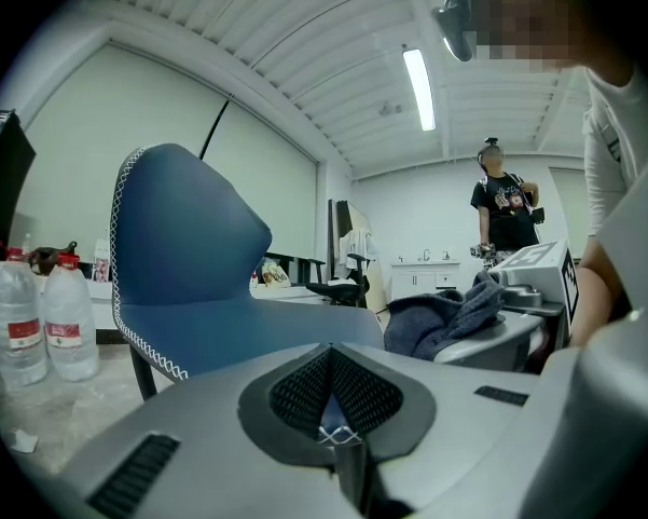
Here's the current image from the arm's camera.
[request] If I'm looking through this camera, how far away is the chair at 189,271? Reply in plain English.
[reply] Looks like 1.1 ft.
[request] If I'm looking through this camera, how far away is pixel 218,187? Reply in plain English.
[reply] Looks like 1.4 ft.
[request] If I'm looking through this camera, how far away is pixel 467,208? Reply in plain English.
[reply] Looks like 7.3 ft.
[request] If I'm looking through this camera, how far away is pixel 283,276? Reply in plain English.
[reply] Looks like 6.5 ft.
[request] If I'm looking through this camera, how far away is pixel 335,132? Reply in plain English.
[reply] Looks like 7.8 ft.
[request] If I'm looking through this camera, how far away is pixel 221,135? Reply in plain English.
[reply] Looks like 4.6 ft.
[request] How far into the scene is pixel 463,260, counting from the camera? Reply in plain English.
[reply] Maybe 7.3 ft.
